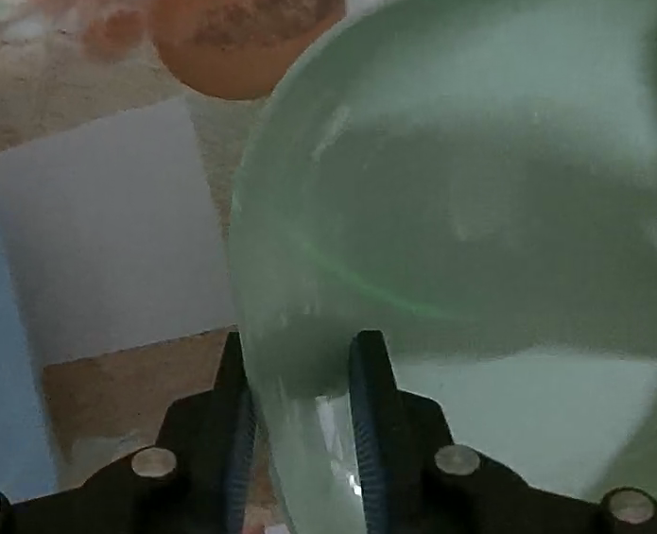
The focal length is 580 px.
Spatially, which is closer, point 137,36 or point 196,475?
point 196,475

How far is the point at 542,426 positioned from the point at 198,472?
89mm

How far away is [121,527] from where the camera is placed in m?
0.07

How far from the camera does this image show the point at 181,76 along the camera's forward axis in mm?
146

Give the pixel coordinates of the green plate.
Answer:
[533, 222]

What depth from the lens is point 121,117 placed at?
0.477 ft

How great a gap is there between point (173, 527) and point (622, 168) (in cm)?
11.8

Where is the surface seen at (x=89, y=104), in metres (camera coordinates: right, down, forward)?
(-0.065, -0.043, 0.144)

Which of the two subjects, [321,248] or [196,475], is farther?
[321,248]

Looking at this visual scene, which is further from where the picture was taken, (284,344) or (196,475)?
(284,344)

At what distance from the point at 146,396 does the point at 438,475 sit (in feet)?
0.33

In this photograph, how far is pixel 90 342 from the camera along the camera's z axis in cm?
15.2

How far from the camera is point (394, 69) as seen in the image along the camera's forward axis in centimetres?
10.5

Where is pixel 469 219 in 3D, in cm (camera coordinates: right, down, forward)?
(3.0, -1.0, 12.3)

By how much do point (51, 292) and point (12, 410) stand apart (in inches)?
1.49

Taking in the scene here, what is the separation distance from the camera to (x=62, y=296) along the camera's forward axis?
0.15 meters

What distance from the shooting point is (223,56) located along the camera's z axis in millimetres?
147

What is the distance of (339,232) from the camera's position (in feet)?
0.39
